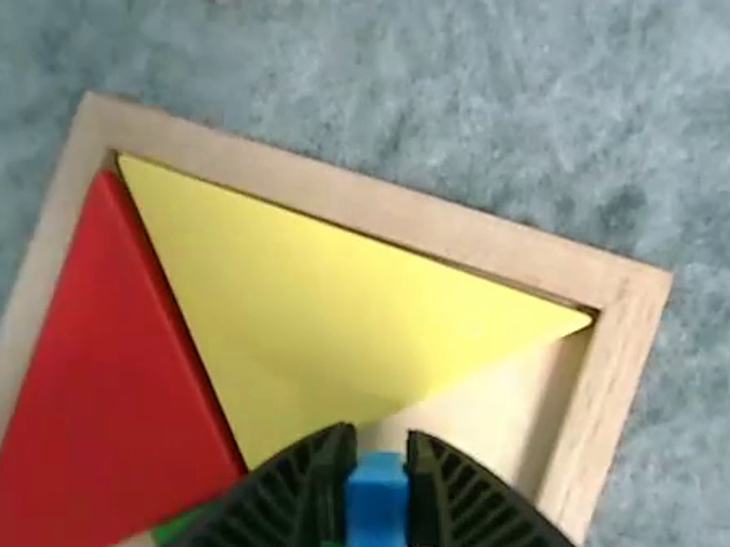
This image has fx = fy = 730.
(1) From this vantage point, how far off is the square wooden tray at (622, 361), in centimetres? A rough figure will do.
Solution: approximately 13 centimetres
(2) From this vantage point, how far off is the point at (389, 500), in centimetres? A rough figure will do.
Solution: approximately 11 centimetres
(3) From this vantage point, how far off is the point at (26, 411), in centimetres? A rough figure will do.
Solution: approximately 15 centimetres
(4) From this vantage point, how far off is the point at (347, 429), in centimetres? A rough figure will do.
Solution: approximately 12 centimetres
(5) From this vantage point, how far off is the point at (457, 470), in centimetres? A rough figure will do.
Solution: approximately 11 centimetres
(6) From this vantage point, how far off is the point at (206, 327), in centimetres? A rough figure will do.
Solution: approximately 14 centimetres
